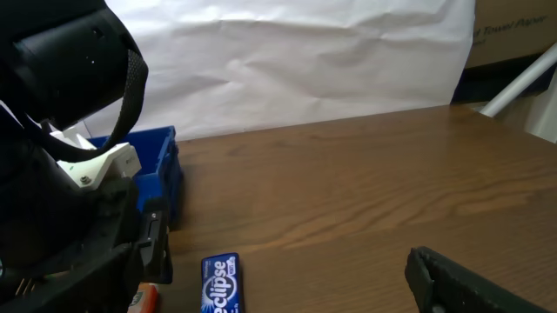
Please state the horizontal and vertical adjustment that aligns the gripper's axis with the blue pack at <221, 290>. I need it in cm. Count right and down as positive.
(-5.3, +15.6)

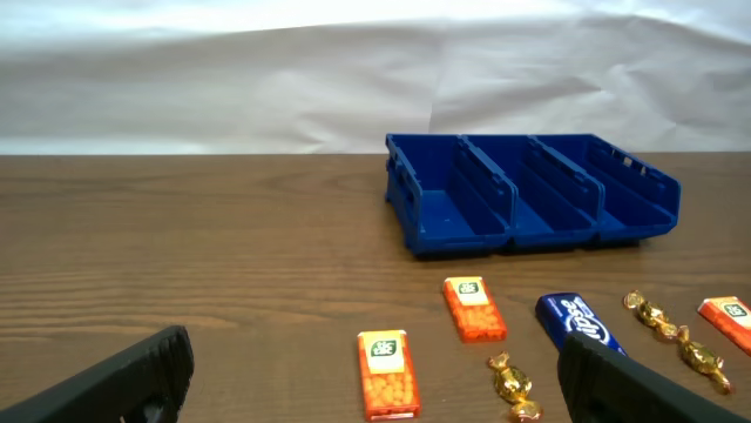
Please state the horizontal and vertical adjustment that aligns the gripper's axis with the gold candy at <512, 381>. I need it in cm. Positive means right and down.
(+9.7, +15.8)

